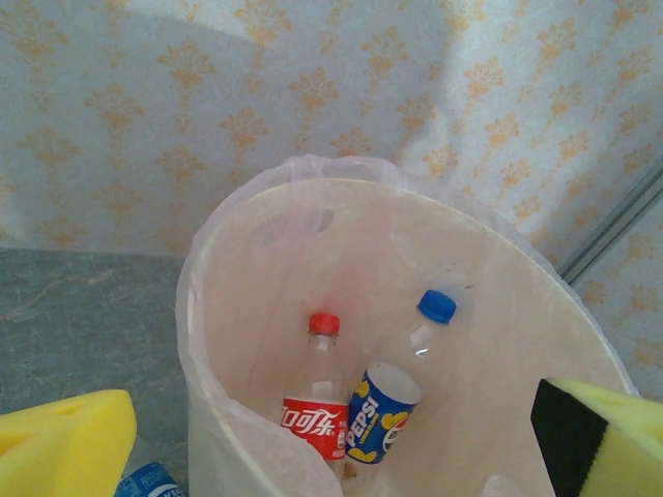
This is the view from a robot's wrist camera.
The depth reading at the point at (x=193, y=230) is 0.585 m.
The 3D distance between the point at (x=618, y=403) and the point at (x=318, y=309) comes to 0.339 m.
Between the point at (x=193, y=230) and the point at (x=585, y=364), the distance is 0.494 m.
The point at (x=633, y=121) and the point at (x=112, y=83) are 0.725 m apart.
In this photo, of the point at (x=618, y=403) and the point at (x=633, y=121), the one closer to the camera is the point at (x=618, y=403).
